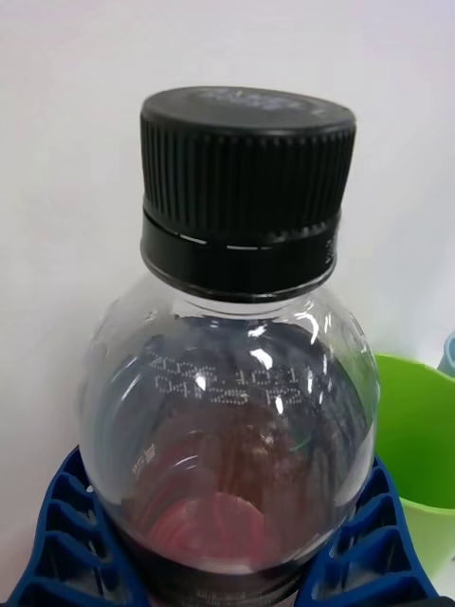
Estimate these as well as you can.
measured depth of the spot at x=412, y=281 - 38 centimeters
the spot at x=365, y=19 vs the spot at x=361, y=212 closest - the spot at x=365, y=19
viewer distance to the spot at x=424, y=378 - 36 centimeters
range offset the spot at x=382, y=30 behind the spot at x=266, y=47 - 3 centimeters
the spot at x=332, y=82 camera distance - 21 centimeters
